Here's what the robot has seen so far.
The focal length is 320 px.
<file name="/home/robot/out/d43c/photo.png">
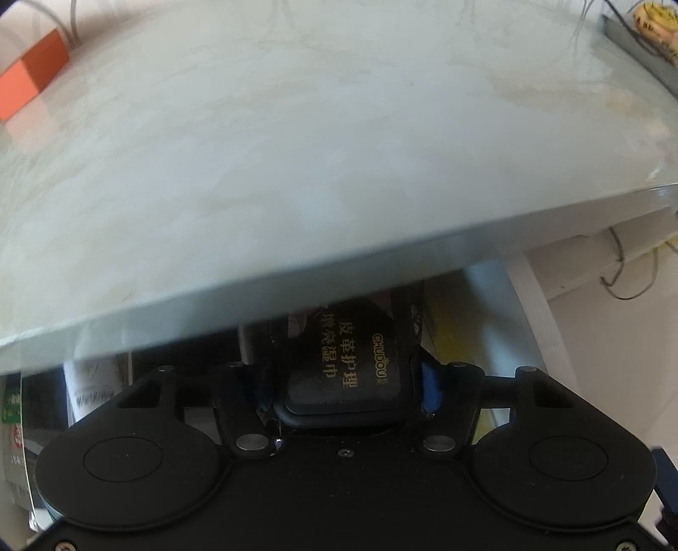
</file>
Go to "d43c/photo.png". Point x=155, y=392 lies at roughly 8 cm from the camera.
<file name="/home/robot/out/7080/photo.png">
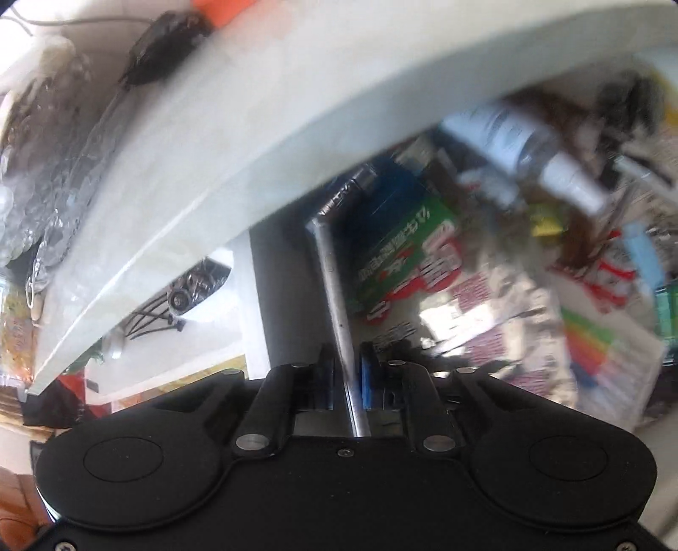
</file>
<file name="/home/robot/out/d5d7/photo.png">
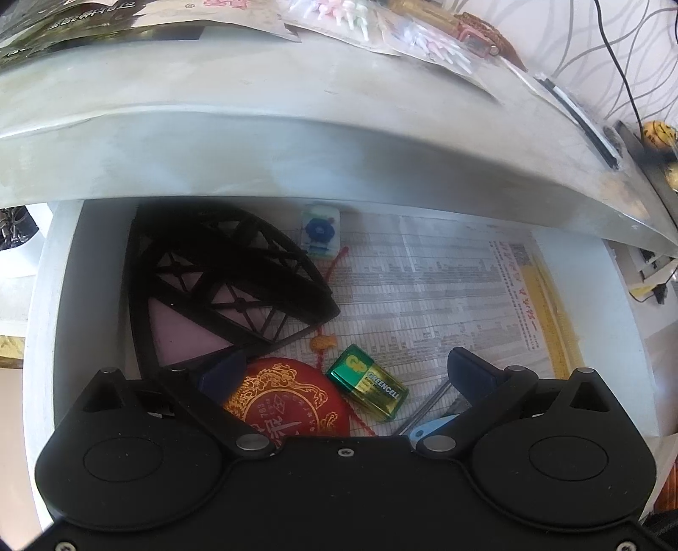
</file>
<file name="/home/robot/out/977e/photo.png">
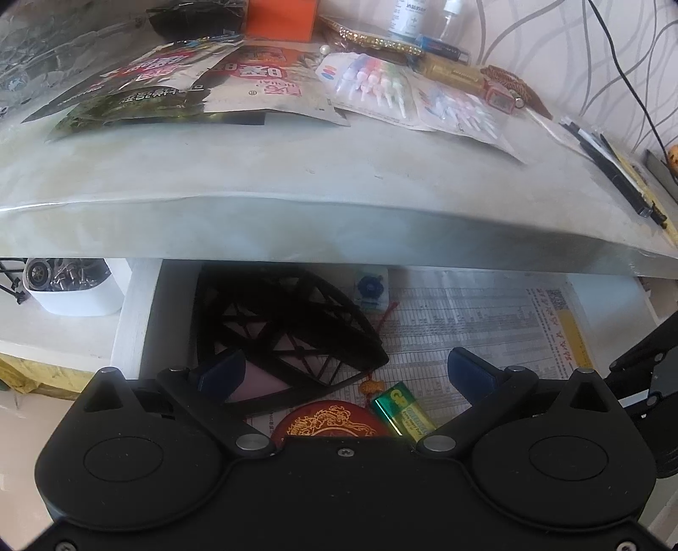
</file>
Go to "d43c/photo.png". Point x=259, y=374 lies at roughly 11 cm from the camera.
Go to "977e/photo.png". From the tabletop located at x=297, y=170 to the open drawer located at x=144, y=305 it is 9 cm.
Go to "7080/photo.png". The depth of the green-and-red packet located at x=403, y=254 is 19 cm.
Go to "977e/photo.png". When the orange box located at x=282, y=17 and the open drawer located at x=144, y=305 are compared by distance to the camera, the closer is the open drawer.
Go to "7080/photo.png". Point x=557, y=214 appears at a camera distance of 17 cm.
